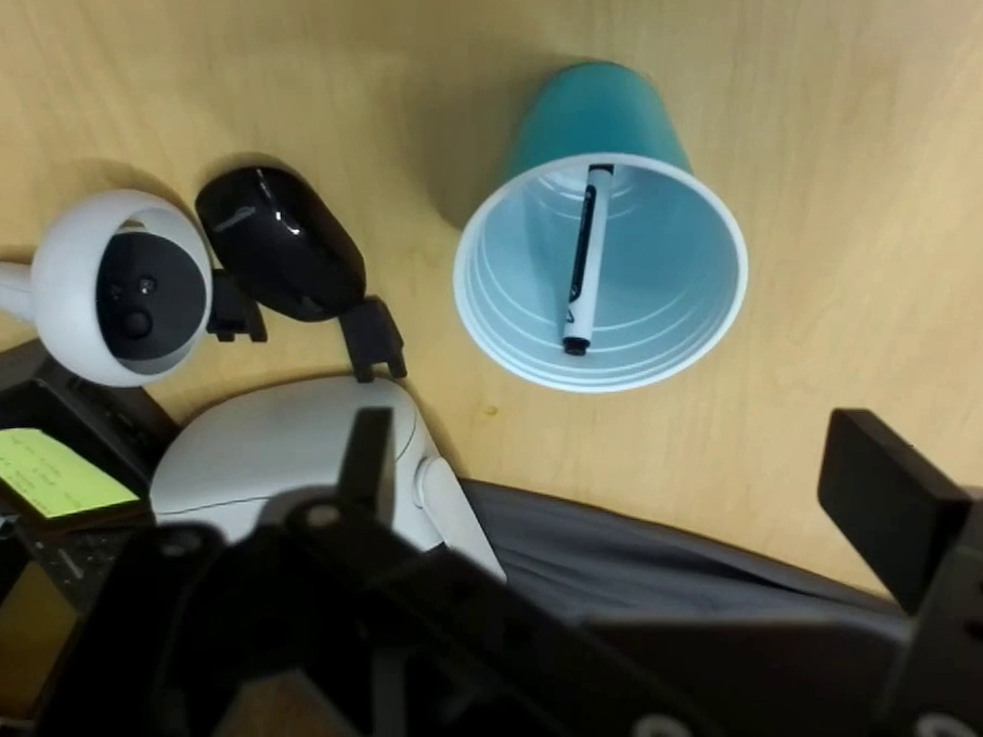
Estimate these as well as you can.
Seen from the camera, is the motion left or right when the hand shifts sideways from where the light-teal cup is to where the black mouse is? -> Left
If the camera pans steadily, which direction, left or right, makes the light-teal cup drop out of view soonest? -> Left
Would it be wrong to say the black mouse is in the left half of the picture? -> No
